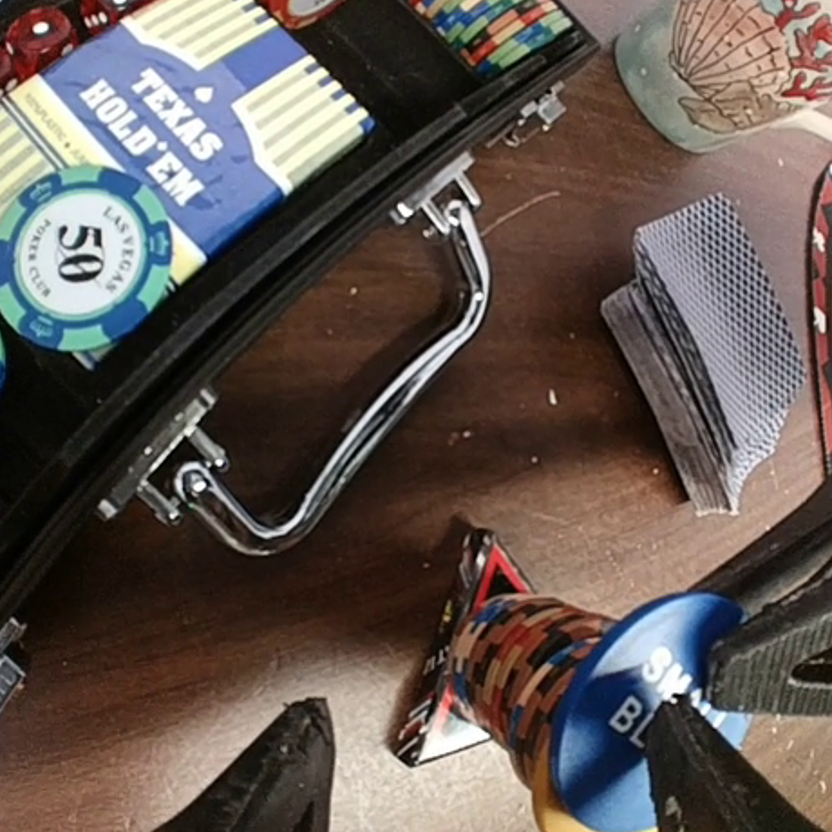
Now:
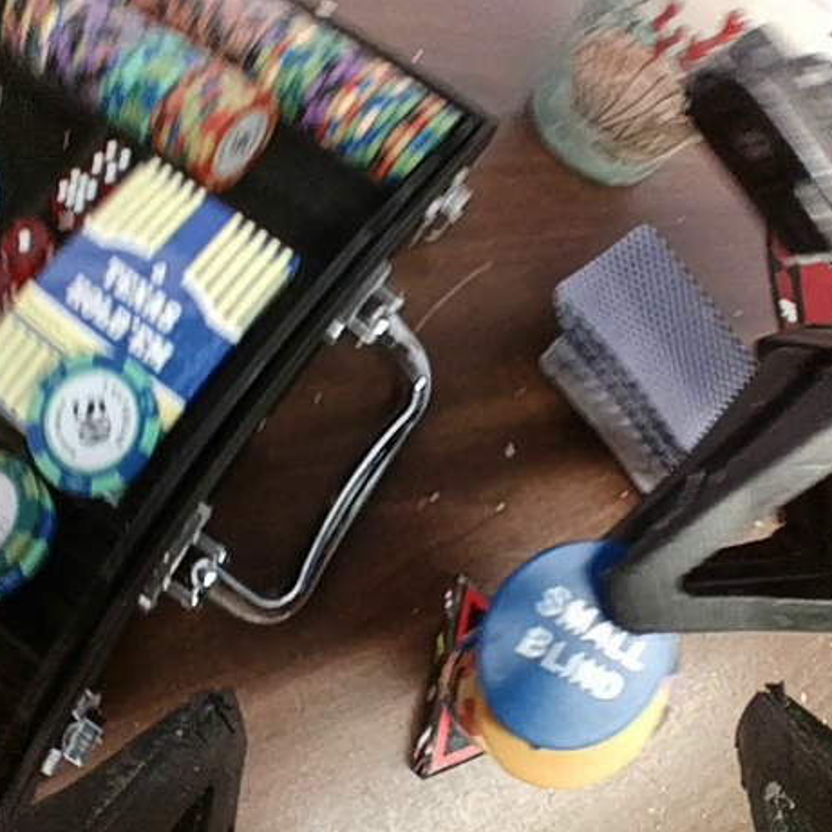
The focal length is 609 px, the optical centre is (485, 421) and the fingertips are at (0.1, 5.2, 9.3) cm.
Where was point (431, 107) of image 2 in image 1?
[546, 4]
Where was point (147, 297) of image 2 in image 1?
[181, 121]
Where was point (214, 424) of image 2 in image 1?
[246, 284]
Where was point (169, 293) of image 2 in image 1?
[210, 123]
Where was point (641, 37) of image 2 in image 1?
[764, 3]
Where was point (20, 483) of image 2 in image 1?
out of view
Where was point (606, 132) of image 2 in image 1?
[696, 92]
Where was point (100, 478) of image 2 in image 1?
[76, 329]
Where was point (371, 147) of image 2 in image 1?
[474, 25]
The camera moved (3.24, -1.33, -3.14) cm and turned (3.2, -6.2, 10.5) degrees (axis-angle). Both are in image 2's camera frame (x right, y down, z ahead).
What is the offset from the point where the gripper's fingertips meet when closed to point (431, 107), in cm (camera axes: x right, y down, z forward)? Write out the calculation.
In image 1: (546, 4)
Lens distortion: significant, but it mostly cancels in the depth
Corrected for the turn = (546, 4) rotated by (-3.2, 6.2, -10.5) degrees = (537, 38)
Parallax in x = 537 − 431 = 106 px
Pixels from centre = 537 − 485 = 52 px
Depth = (focal length × move right − pixels from centre × move ahead) ÷ parallax = (609 × 3.24 − 52 × (-3.14)) ÷ 106 = (1973.16 − (-163.28)) ÷ 106 = 2136.44 ÷ 106 = 20.2 cm
Right of the camera ≈ -2.0 cm
Down from the camera ≈ -11.5 cm
Offset = (right, down, depth) − fingertips = (-2.0, -11.5, 20.2) − (0.1, 5.2, 9.3) = (-2.1, -16.7, 10.9) cm
If I closed now, would that point be between the fingertips? no
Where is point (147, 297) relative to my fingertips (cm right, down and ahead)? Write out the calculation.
In image 1: (181, 121)
Lens distortion: significant, but it mostly cancels in the depth
Corrected for the turn = (181, 121) rotated by (-3.2, 6.2, -10.5) degrees = (223, 225)
Parallax in x = 223 − 147 = 76 px
Pixels from centre = 223 − 485 = -262 px
Depth = (focal length × move right − pixels from centre × move ahead) ÷ parallax = (609 × 3.24 − (-262) × (-3.14)) ÷ 76 = (1973.16 − 822.68) ÷ 76 = 1150.48 ÷ 76 = 15.1 cm
Right of the camera ≈ -9.5 cm
Down from the camera ≈ -3.5 cm
Offset = (right, down, depth) − fingertips = (-9.5, -3.5, 15.1) − (0.1, 5.2, 9.3) = (-9.6, -8.7, 5.8) cm
If I closed now, would that point be between the fingertips? no
